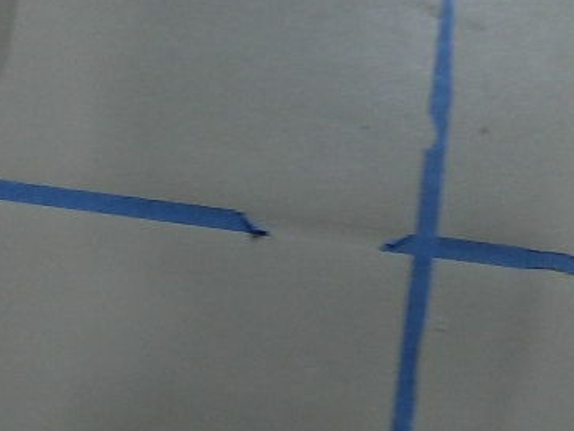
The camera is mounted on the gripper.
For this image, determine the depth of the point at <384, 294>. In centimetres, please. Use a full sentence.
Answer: Along the camera's viewing axis, the point at <384, 294> is 33.7 cm out.
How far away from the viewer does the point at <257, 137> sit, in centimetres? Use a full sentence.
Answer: The distance from the camera to the point at <257, 137> is 35.2 cm.
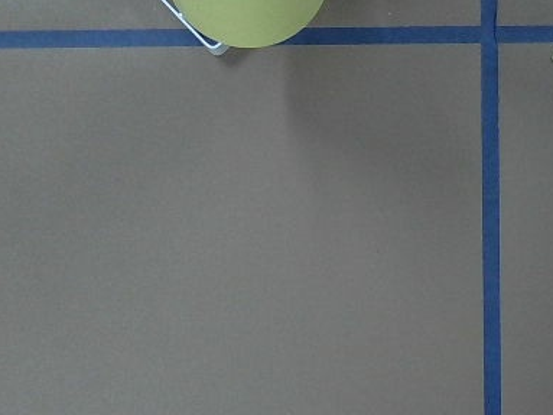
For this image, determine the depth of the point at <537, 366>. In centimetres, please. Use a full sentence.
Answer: Along the camera's viewing axis, the point at <537, 366> is 37.4 cm out.
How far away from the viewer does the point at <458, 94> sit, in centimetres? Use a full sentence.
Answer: The distance from the camera to the point at <458, 94> is 38.7 cm.
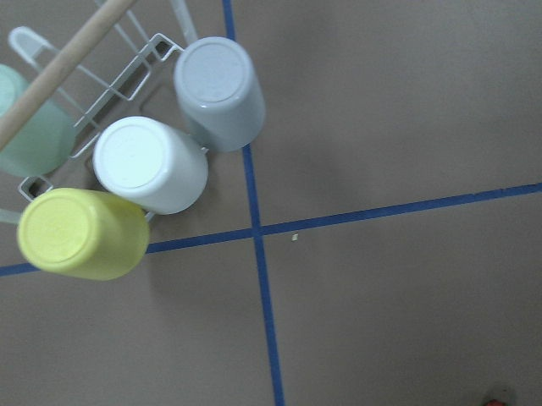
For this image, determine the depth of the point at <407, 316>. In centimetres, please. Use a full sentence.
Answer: Along the camera's viewing axis, the point at <407, 316> is 40.5 cm out.
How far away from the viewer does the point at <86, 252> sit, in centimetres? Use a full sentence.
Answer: The distance from the camera to the point at <86, 252> is 26.4 cm.
